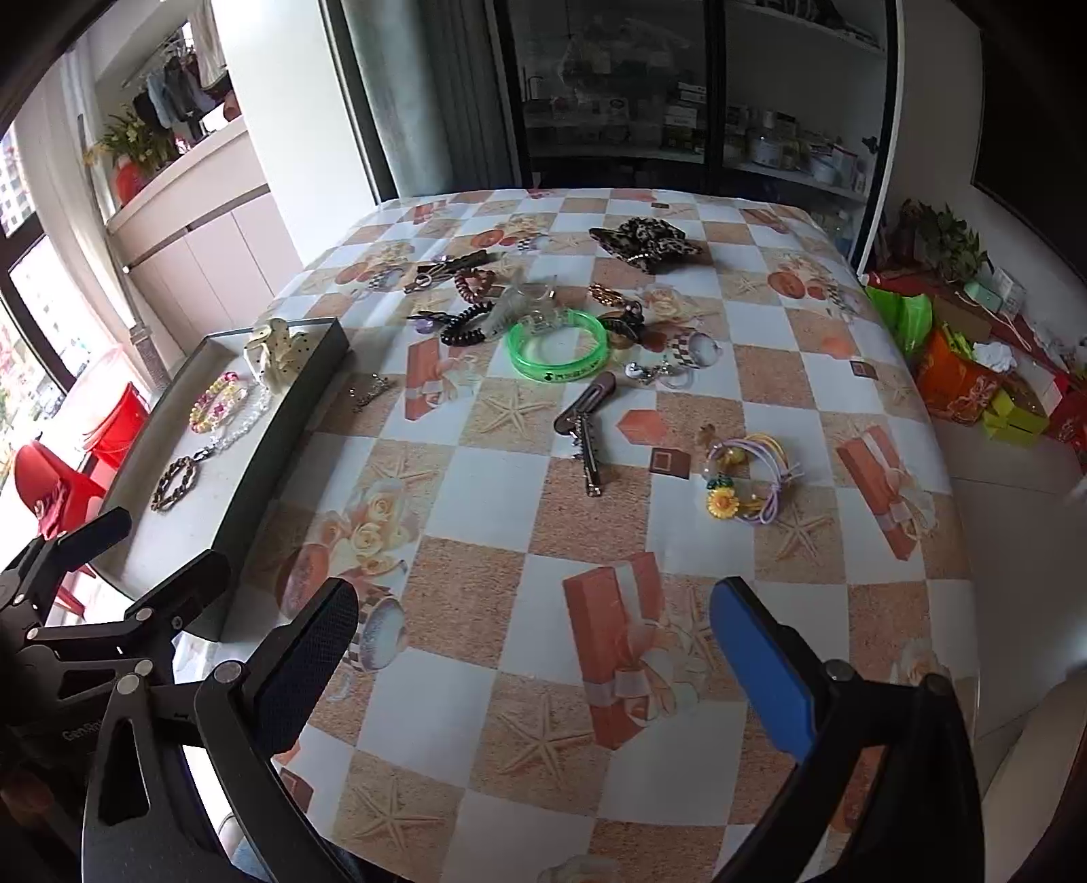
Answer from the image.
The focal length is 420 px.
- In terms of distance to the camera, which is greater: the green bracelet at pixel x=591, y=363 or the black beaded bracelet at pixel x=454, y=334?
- The black beaded bracelet.
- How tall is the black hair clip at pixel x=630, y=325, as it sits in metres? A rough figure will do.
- 0.02 m.
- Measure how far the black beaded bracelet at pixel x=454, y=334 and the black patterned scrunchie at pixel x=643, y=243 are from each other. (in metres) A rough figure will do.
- 0.21 m.
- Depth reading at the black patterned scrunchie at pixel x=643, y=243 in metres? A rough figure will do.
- 0.36 m.
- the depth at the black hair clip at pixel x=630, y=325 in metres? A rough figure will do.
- 0.31 m.
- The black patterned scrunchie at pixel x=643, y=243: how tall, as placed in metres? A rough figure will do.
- 0.04 m.
